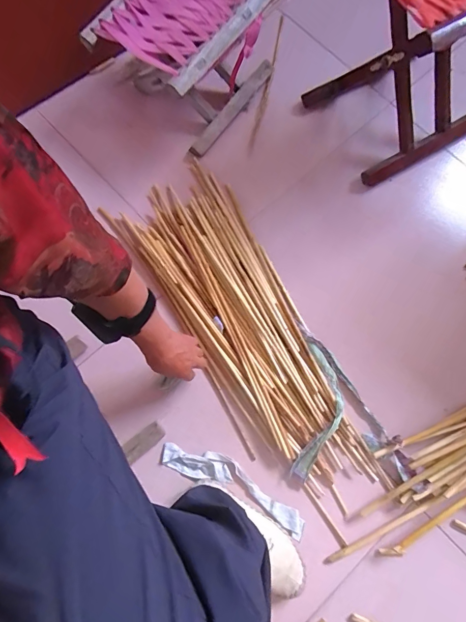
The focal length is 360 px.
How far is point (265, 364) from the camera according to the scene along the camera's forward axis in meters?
0.650

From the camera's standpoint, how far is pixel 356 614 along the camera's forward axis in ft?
1.715

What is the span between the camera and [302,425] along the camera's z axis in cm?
60.9

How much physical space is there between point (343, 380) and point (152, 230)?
472 mm

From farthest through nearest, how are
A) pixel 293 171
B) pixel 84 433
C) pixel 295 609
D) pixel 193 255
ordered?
1. pixel 293 171
2. pixel 193 255
3. pixel 295 609
4. pixel 84 433

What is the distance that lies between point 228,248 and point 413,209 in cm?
39.9

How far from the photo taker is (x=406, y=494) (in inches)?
21.93

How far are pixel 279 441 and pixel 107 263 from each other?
1.389ft

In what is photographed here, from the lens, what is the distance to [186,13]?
71.6 cm

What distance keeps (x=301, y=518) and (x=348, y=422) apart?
183 mm

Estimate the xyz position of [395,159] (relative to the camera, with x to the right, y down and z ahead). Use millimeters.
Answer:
(346, -316, 762)

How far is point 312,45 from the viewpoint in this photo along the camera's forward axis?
0.945m

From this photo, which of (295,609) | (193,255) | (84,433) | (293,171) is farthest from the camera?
(293,171)

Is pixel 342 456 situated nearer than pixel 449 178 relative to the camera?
Yes

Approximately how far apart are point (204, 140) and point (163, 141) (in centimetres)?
8.6

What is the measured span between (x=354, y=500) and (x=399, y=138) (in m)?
0.730

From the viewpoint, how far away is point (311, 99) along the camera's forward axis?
0.839 m

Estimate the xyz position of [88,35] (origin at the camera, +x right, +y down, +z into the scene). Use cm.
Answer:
(-25.6, -49.5, 72.6)

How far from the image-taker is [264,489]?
59.6cm

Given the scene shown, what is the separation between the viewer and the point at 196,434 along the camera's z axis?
2.092ft

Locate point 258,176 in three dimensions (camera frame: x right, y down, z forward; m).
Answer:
(0.061, -0.287, 0.809)

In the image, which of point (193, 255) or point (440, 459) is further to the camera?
point (193, 255)

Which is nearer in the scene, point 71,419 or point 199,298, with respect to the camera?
point 71,419
